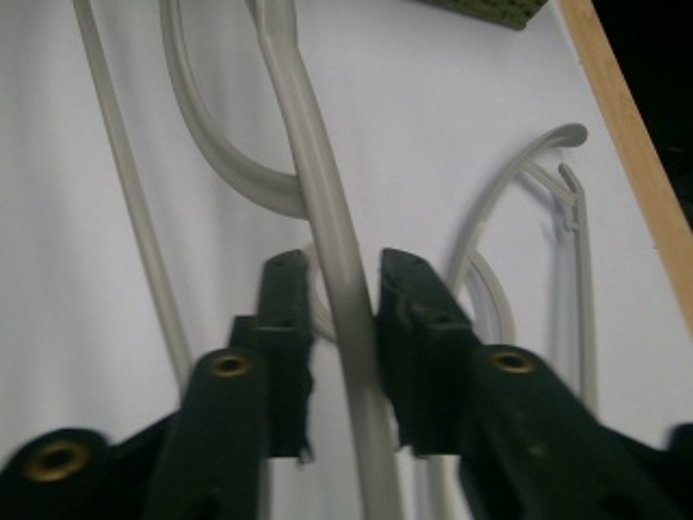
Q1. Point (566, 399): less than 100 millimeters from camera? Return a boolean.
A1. true

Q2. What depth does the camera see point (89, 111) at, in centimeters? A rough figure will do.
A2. 24 centimeters

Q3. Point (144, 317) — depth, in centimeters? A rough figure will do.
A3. 21 centimeters

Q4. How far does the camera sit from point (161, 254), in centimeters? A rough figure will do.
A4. 23 centimeters

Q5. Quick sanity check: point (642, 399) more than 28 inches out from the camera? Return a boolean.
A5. false

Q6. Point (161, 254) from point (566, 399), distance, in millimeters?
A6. 202 millimeters

